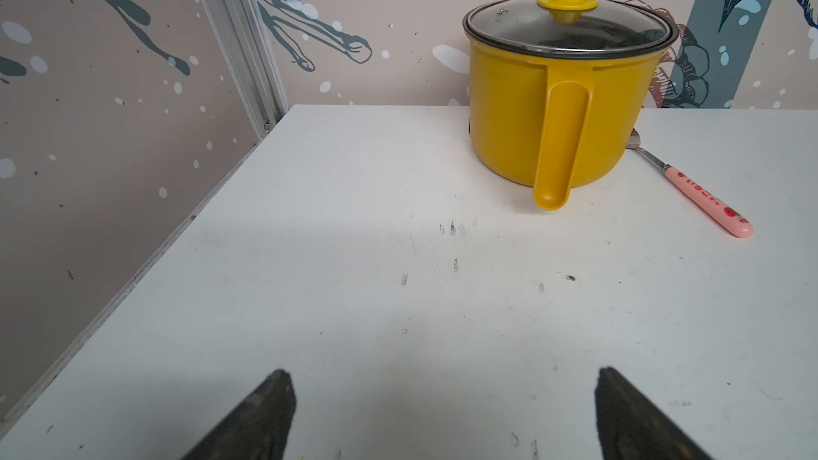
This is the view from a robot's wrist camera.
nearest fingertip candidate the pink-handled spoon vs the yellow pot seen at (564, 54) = The yellow pot
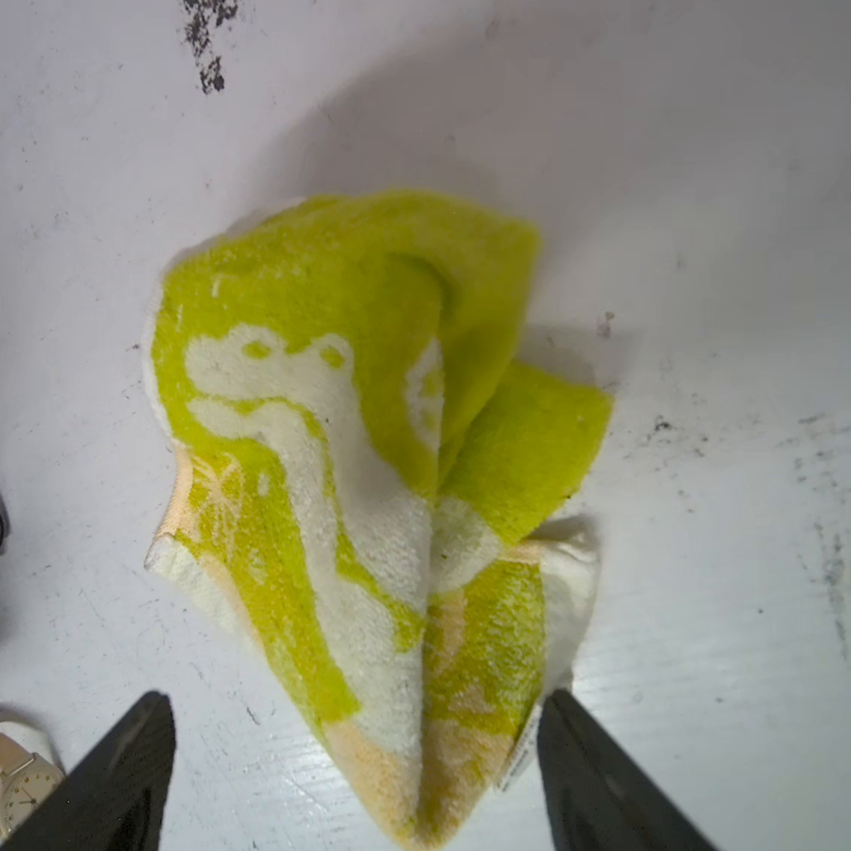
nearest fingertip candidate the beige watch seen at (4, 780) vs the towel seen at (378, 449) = The towel
